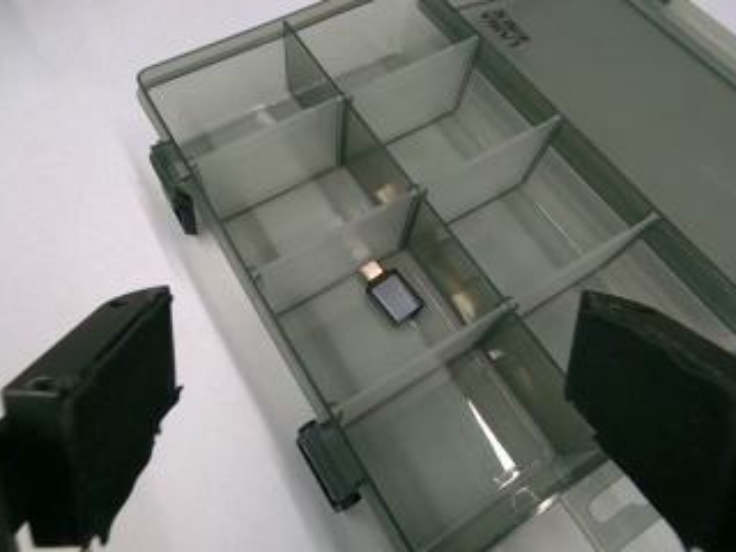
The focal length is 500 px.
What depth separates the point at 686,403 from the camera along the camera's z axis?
7.4cm

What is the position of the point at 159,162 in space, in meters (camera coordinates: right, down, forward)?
(-0.076, -0.042, 0.176)

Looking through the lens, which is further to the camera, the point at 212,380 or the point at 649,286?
the point at 649,286

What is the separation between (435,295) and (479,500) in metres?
0.074

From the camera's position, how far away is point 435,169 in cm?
22.5

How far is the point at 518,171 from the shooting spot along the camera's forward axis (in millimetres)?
211

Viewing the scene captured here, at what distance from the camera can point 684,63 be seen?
0.855 feet

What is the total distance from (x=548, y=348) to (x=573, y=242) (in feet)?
0.159

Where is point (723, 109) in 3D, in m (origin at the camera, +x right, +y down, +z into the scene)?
(0.165, -0.078, 0.249)

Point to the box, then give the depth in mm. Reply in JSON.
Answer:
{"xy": [477, 70], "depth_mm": 220}

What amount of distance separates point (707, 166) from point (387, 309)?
160mm

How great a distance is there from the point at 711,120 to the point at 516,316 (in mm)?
167

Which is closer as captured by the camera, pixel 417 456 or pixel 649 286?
pixel 417 456

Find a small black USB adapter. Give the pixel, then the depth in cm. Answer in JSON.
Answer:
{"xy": [394, 297], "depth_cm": 19.3}

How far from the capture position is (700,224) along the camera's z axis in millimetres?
220

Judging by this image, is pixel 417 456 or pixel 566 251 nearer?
pixel 417 456

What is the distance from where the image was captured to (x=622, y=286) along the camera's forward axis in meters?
0.207

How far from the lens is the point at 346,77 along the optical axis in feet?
0.802

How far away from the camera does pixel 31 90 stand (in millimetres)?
229
